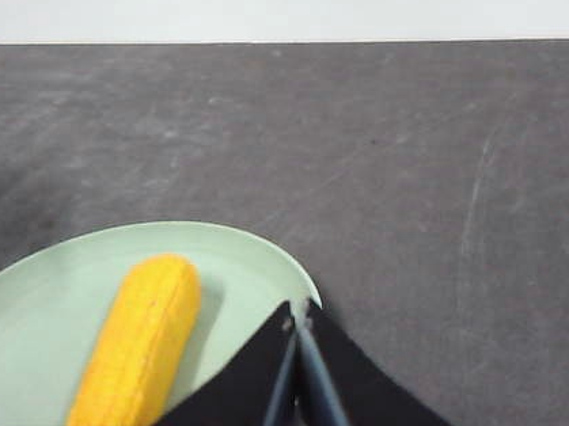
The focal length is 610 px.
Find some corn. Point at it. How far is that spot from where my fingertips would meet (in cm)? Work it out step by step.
Where the fingertips would meet: pixel (298, 315), depth: about 13.4 cm
Corn: pixel (140, 342), depth: about 27.9 cm
Forward = object depth - fingertip depth = 27.9 - 13.4 = 14.5 cm
Right of the fingertips: about -7.2 cm
Down from the fingertips: about 4.0 cm
Distance = sqrt(forward^2 + right^2 + down^2) = sqrt(14.5^2 + (-7.2)^2 + 4.0^2) = 16.7 cm
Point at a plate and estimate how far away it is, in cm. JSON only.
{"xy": [4, 349], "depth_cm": 32.9}
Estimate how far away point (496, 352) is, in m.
0.314
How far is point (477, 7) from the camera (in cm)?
74.1
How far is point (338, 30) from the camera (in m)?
0.783
